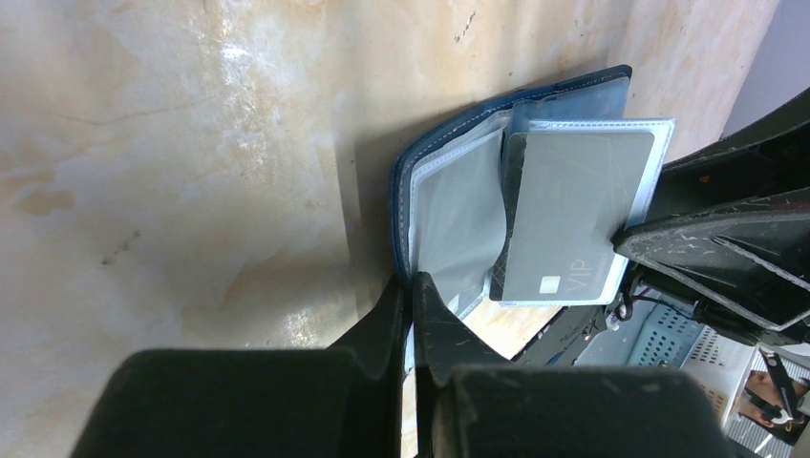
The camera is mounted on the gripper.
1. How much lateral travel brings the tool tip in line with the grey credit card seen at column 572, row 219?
67mm right
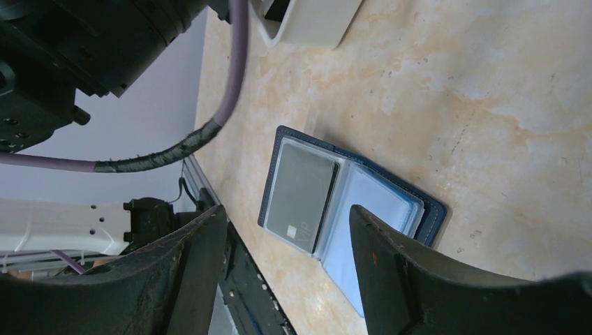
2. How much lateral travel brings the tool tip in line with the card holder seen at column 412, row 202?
74mm right
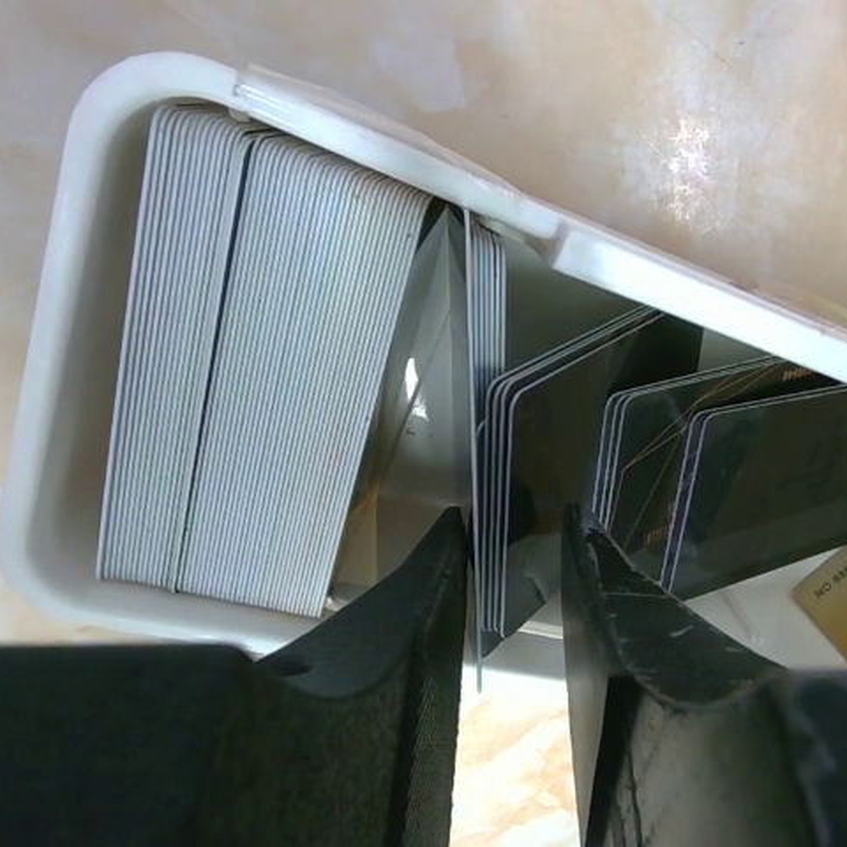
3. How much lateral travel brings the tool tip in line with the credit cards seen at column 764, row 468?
60mm right
